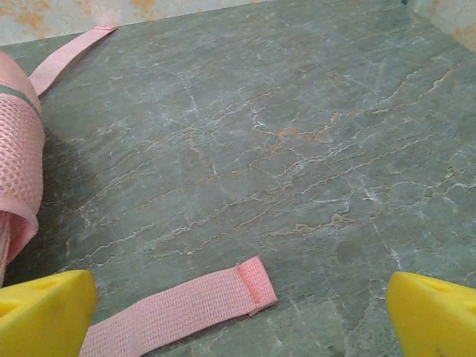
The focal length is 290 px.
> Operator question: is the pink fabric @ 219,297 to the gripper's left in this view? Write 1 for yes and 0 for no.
1
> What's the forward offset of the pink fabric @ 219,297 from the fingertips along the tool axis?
About 3.9 centimetres, forward only.
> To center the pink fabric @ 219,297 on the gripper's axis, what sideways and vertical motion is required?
Go 1.2 centimetres left and 4.9 centimetres down.
